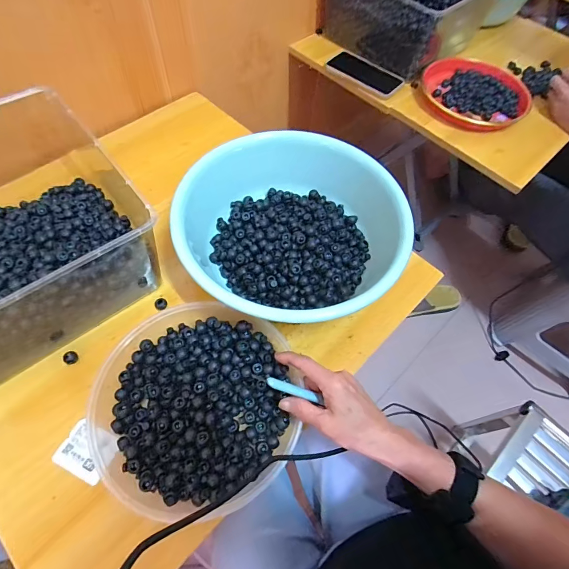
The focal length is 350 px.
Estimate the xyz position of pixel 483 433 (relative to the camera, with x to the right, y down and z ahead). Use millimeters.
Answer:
(493, 369, 879)

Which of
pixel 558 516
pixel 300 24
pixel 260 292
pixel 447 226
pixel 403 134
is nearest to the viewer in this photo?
pixel 558 516

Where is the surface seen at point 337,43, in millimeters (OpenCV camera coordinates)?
(122, -554, 815)

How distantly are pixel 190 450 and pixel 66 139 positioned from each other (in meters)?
0.567

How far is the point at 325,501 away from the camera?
1.511 feet

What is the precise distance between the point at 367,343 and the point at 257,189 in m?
0.292

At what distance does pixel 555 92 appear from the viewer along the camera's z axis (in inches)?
27.59

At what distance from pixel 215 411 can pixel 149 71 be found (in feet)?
1.967

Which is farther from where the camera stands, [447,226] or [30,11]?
[447,226]

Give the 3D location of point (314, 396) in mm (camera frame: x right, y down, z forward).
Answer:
(33, 123, 387)

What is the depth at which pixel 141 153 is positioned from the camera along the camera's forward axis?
63.1cm

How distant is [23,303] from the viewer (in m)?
0.364

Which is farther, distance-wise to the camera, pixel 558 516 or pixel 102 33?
pixel 102 33

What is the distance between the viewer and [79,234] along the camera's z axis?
48.7cm

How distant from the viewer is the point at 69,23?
1.700 ft

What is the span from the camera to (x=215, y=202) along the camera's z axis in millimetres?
526

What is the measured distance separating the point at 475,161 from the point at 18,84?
0.783 m

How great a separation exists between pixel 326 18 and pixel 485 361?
0.988 m

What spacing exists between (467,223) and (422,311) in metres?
0.440

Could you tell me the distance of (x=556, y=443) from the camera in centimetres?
61.2

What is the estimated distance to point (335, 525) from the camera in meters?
0.458

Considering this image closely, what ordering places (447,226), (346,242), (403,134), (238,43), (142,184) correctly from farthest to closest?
(447,226)
(403,134)
(238,43)
(142,184)
(346,242)

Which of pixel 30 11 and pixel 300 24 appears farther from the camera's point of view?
pixel 300 24
